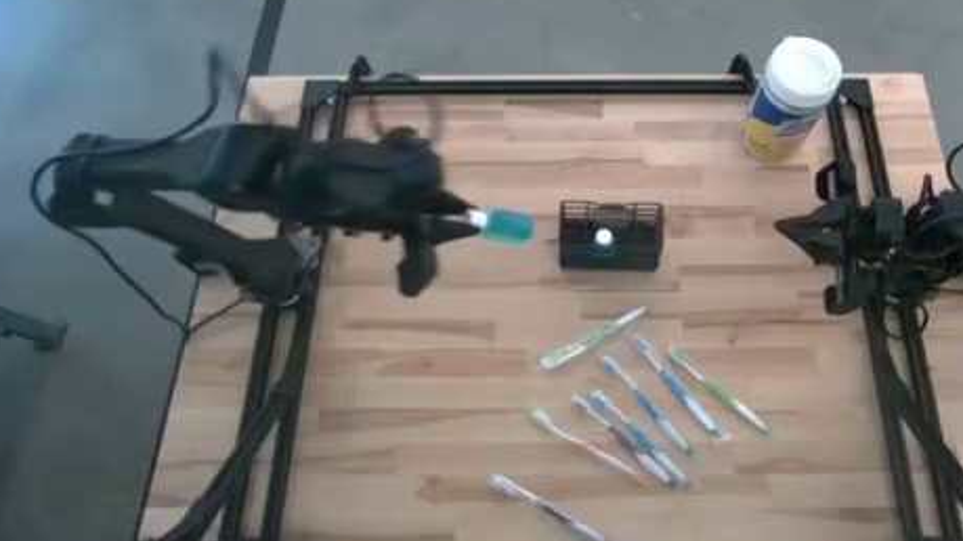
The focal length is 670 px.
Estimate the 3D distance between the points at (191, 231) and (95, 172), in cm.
20.1
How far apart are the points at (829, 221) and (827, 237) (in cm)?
2.2
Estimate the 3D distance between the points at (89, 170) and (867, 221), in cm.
82.6
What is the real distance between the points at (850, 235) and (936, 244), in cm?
9.3
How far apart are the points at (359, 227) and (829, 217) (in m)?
0.538
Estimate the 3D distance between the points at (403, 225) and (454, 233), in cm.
6.3
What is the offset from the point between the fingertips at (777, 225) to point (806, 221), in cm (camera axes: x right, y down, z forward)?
3.5, -0.5, -0.2
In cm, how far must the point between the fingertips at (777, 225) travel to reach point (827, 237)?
5.9
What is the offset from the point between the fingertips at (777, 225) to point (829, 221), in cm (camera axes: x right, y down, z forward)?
6.2, -0.5, -0.4
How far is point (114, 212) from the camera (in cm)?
72.2
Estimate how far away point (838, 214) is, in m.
0.797
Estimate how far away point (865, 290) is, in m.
0.762
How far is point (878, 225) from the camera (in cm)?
74.7
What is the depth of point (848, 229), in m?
0.805
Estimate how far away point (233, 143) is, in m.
0.584
